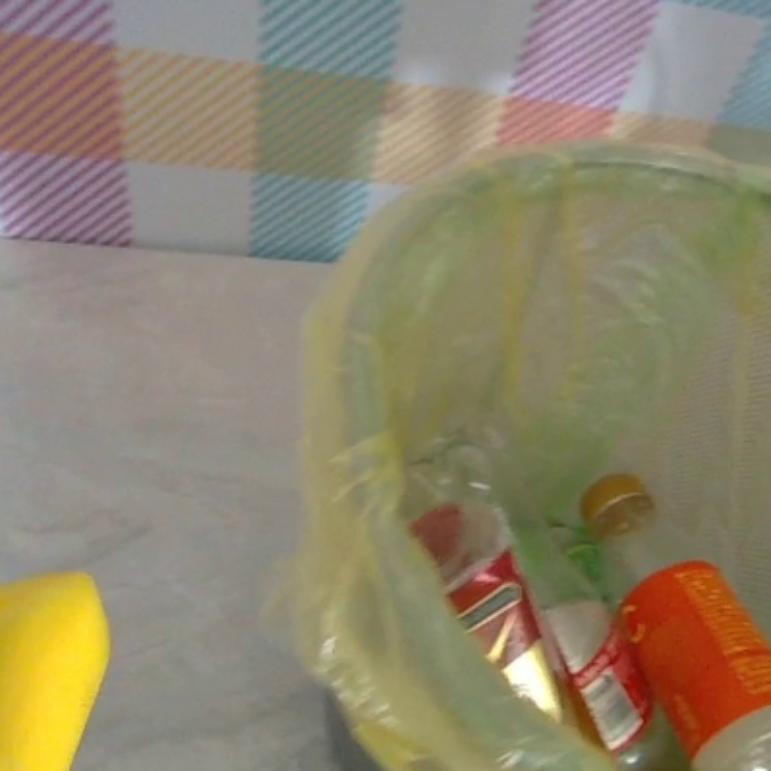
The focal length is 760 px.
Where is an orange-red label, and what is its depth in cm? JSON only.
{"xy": [710, 665], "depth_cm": 33.2}
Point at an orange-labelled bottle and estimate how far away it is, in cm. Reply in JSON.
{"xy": [731, 700], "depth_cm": 31.9}
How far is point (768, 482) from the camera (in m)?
0.380
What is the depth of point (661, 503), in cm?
43.7
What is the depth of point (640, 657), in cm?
36.1
